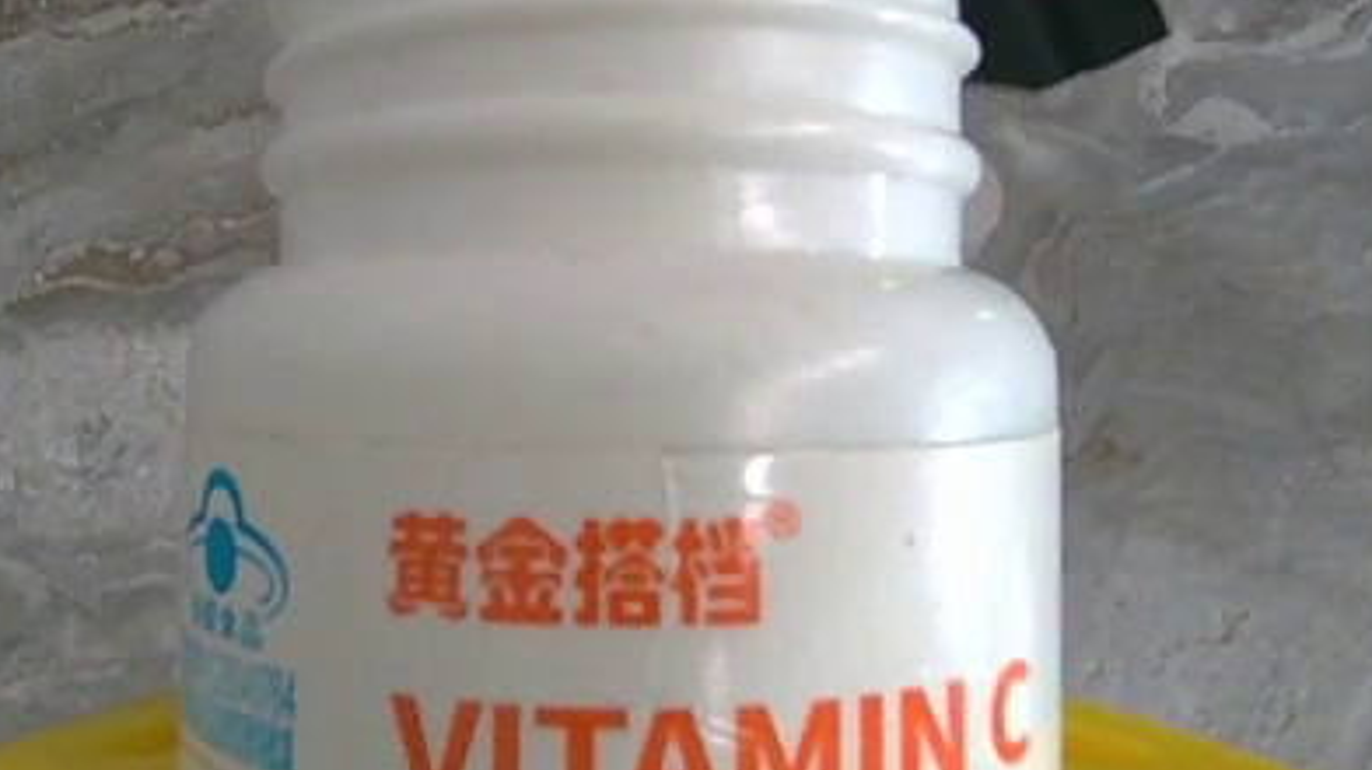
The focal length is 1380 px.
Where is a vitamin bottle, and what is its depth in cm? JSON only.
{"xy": [631, 554], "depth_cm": 5.7}
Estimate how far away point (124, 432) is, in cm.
29.8
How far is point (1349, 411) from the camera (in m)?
0.356
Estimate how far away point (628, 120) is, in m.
0.061
